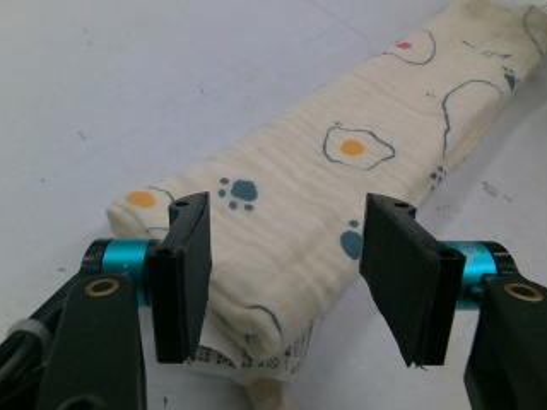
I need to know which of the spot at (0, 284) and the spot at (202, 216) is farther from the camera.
The spot at (0, 284) sits farther back.
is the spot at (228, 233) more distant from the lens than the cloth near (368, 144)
No.
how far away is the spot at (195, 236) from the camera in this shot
Looks like 7.9 centimeters.
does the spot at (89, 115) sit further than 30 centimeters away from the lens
No.
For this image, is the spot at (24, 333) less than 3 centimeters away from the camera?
No.
